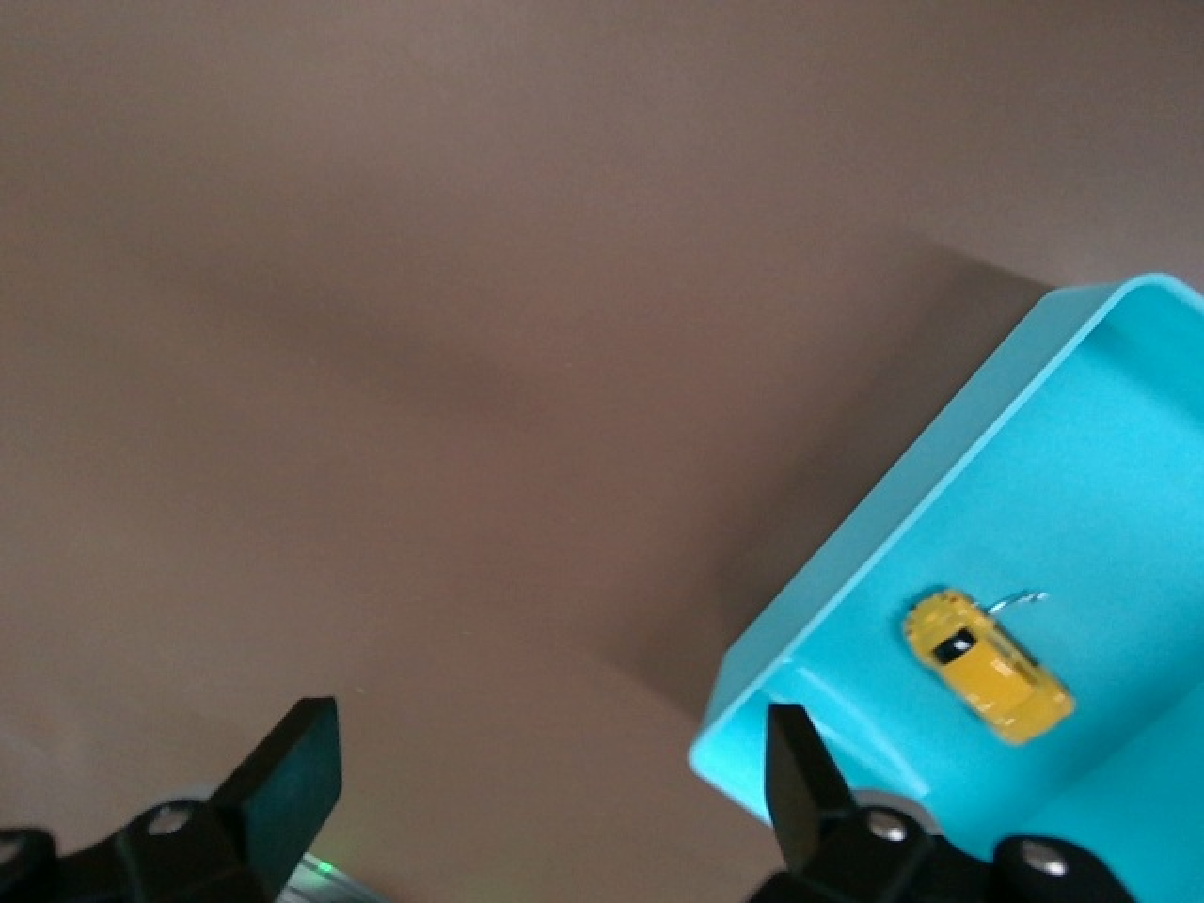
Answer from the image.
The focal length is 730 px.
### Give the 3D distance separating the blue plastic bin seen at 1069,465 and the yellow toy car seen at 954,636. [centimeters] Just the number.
11.5

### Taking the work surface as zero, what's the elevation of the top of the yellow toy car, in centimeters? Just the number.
3.6

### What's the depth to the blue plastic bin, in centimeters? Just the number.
40.4

